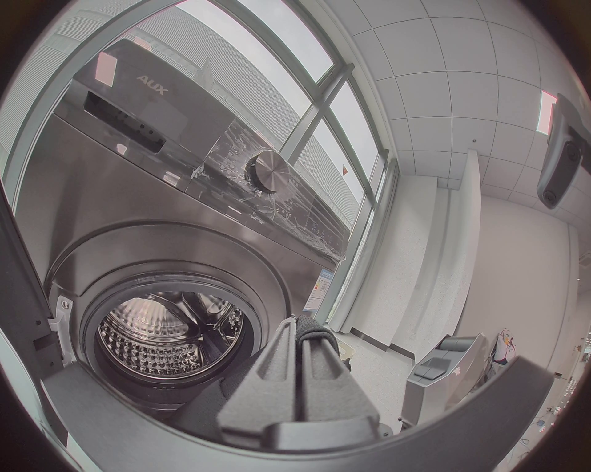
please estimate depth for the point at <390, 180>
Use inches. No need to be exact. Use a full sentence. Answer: The depth of the point at <390, 180> is 86 inches.
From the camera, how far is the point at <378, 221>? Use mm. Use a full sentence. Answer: Seen from the camera, the point at <378, 221> lies at a depth of 2138 millimetres.
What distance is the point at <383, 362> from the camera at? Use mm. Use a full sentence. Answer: The point at <383, 362> is at a depth of 1404 millimetres.
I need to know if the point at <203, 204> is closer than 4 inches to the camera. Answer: No.
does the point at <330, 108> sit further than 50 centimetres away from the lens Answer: Yes.
